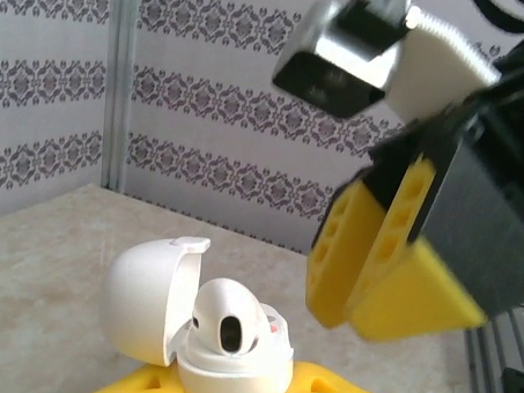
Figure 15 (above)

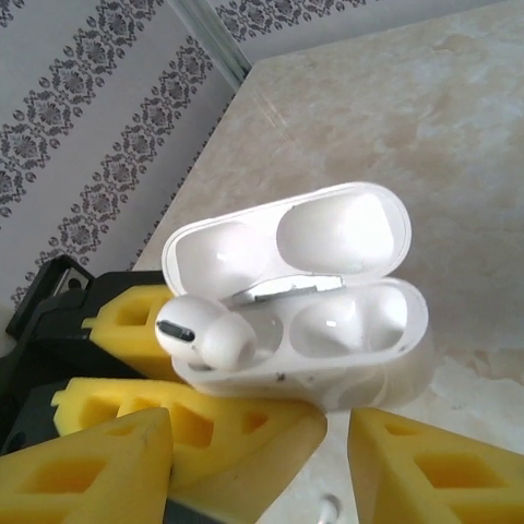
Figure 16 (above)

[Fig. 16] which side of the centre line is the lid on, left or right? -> Right.
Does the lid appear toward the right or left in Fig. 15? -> Left.
